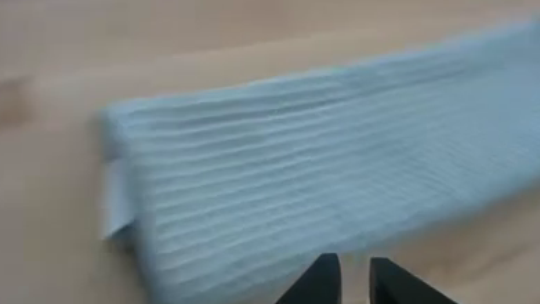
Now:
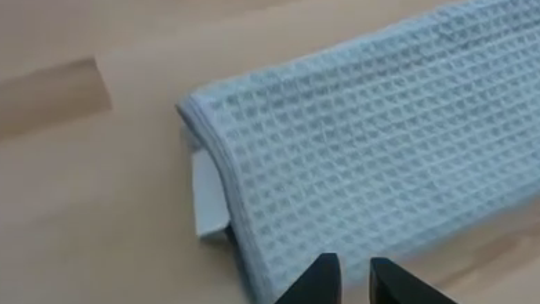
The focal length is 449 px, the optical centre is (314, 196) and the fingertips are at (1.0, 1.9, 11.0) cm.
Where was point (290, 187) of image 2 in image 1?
[196, 196]
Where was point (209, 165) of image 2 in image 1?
[120, 173]
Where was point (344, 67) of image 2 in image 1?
[255, 98]
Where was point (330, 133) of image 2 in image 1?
[238, 153]
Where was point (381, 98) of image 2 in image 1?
[288, 128]
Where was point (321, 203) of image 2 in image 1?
[224, 214]
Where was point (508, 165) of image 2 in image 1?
[407, 193]
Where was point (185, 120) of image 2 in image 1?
[99, 130]
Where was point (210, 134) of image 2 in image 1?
[120, 140]
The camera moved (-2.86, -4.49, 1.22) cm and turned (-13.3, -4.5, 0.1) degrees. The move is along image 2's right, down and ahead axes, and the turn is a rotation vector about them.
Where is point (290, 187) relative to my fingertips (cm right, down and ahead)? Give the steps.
Same point in image 1: (196, 196)
Lens distortion: small
With the camera's turn undone = (196, 196) rotated by (13.3, 4.5, -0.1) degrees = (230, 91)
Shift in y = 91 - 187 = -96 px
Pixels from centre = 91 - 196 = -105 px
Depth = (focal length * move down - pixels from centre * move ahead) / shift = (449 * (-4.49) - (-105) * 1.22) / (-96) = (-2016.01 - (-128.1)) / (-96) = -1887.91 / (-96) = 19.7 cm
Right of the camera = (x - centre x) * depth / focal length = (290 - 314) * 19.7 / 449 = -1.1 cm
Down from the camera = (y - centre y) * depth / focal length = (187 - 196) * 19.7 / 449 = -0.4 cm
Offset = (right, down, depth) - fingertips = (-1.1, -0.4, 19.7) - (1.0, 1.9, 11.0) = (-2.1, -2.3, 8.7) cm
Would the fingertips close on that exact spot? no
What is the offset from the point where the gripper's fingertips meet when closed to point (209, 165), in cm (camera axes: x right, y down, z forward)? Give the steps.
Same point in image 1: (120, 173)
Lens distortion: small
With the camera's turn undone = (120, 173) rotated by (13.3, 4.5, -0.1) degrees = (154, 68)
Shift in y = 68 - 165 = -97 px
Pixels from centre = 68 - 196 = -128 px
Depth = (focal length * move down - pixels from centre * move ahead) / shift = (449 * (-4.49) - (-128) * 1.22) / (-97) = (-2016.01 - (-156.16)) / (-97) = -1859.85 / (-97) = 19.2 cm
Right of the camera = (x - centre x) * depth / focal length = (209 - 314) * 19.2 / 449 = -4.5 cm
Down from the camera = (y - centre y) * depth / focal length = (165 - 196) * 19.2 / 449 = -1.3 cm
Offset = (right, down, depth) - fingertips = (-4.5, -1.3, 19.2) - (1.0, 1.9, 11.0) = (-5.5, -3.2, 8.2) cm
Would the fingertips close on that exact spot? no
